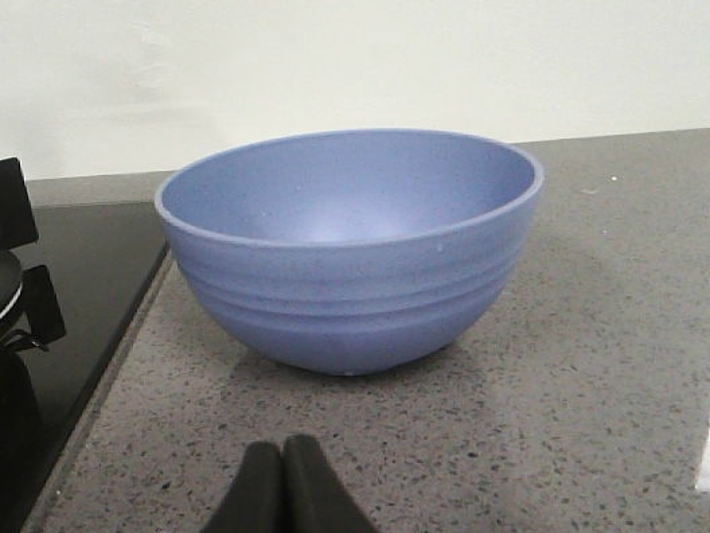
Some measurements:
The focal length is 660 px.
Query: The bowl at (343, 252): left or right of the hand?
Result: Right.
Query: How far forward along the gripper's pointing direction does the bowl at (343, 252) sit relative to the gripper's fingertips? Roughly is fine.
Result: Approx. 0.09 m.
